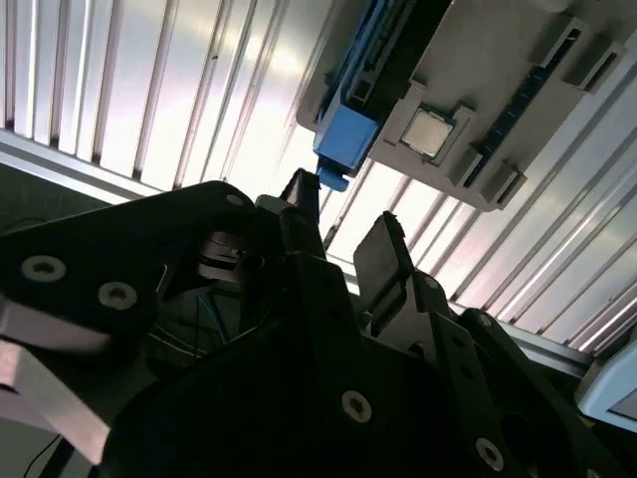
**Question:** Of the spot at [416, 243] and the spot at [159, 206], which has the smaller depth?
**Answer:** spot at [159, 206]

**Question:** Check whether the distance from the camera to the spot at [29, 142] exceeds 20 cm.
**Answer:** yes

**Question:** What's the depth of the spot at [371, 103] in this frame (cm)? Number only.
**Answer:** 18.8

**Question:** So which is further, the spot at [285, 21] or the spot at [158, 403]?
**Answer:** spot at [285, 21]

